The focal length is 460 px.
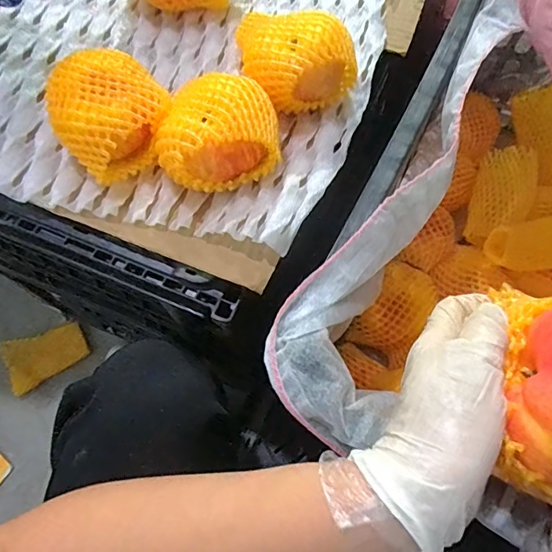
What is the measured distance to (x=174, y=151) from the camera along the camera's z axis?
0.324 m

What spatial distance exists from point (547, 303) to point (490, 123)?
43.6cm

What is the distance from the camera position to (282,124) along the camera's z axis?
38.9 cm

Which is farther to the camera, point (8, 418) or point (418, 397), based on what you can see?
point (8, 418)

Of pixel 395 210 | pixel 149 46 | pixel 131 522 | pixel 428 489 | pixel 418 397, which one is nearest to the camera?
pixel 428 489

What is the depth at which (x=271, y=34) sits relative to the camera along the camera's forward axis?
14.31 inches

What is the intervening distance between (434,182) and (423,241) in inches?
8.34

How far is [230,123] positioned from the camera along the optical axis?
321 millimetres

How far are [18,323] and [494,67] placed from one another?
829 mm

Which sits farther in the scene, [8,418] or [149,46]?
[8,418]

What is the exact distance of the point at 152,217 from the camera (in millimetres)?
356

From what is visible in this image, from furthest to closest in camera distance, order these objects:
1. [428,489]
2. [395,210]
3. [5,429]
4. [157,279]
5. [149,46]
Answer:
[5,429]
[149,46]
[157,279]
[395,210]
[428,489]

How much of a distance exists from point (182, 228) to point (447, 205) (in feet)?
1.132

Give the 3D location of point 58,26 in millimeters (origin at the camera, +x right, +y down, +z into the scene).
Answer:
(-212, -244, 453)

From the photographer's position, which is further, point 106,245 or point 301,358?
point 106,245

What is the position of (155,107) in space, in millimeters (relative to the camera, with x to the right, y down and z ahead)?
(-90, -126, 347)

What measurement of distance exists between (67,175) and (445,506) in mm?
352

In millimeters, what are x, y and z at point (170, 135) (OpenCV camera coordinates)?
(-75, -101, 331)

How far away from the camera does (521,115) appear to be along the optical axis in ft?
1.807

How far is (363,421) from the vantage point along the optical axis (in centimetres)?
26.2

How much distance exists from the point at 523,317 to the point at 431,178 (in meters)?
0.122

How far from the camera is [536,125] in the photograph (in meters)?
0.543

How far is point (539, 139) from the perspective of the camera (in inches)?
21.37
